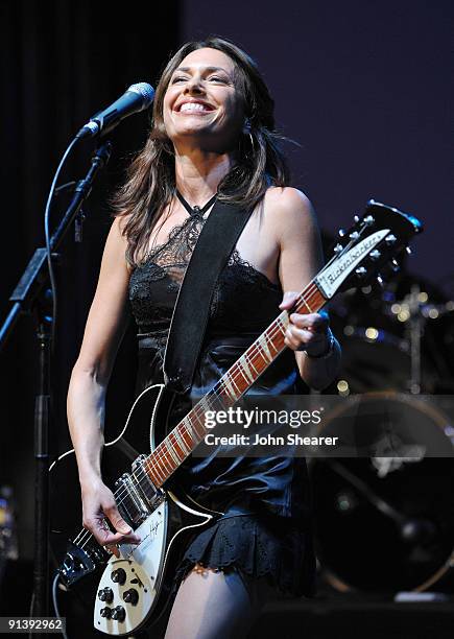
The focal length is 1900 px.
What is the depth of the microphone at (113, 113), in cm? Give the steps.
Edges: (82, 138), (148, 83)
True span across the line of sight ≈ 20.8 cm
Span in pixels = sqrt((148 - 82)^2 + (138 - 83)^2) = 86 px
Distance = focal length * true span / span in pixels = 1900 * 20.8 / 86 = 459.5 cm
